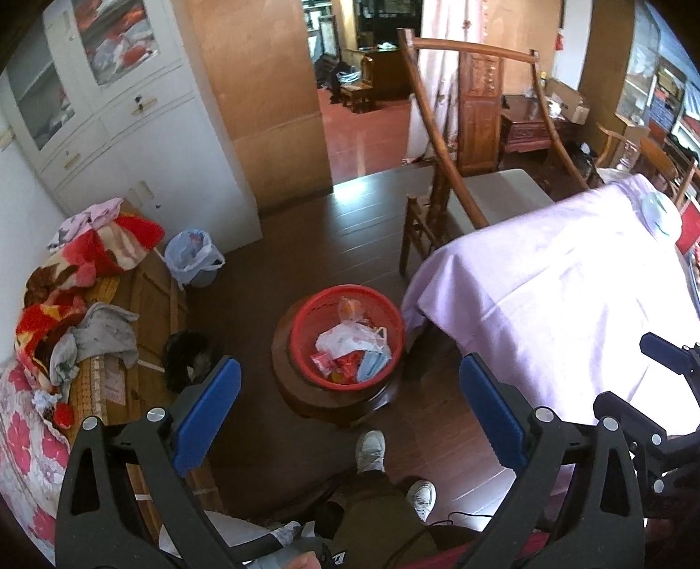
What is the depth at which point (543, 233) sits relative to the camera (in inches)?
13.43

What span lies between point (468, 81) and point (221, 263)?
4.170 feet

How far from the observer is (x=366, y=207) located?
151.3 centimetres

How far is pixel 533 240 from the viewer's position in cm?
33.5

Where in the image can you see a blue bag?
[193,259]

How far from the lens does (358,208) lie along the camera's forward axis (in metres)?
1.514

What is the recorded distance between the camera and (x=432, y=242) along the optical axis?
804mm

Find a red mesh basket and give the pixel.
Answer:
(306, 318)

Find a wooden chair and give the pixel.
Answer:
(460,175)

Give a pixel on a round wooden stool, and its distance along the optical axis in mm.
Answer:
(296, 395), 609 mm

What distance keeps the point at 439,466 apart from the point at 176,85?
165.2 cm

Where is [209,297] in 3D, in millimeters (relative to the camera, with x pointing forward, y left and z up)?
(1241, 706, -69)

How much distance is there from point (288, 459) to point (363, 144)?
2.373 m

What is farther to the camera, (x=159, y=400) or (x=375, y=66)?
(x=375, y=66)

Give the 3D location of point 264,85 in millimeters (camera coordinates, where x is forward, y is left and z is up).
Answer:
(1048, 430, 993)

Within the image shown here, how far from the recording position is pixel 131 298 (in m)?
0.732

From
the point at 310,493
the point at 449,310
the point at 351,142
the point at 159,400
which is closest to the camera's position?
the point at 449,310

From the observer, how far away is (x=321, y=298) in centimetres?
54.0

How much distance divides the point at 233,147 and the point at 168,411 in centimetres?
152.5

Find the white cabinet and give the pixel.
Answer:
(129, 130)

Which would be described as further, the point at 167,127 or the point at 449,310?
the point at 167,127

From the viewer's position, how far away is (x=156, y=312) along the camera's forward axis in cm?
87.6
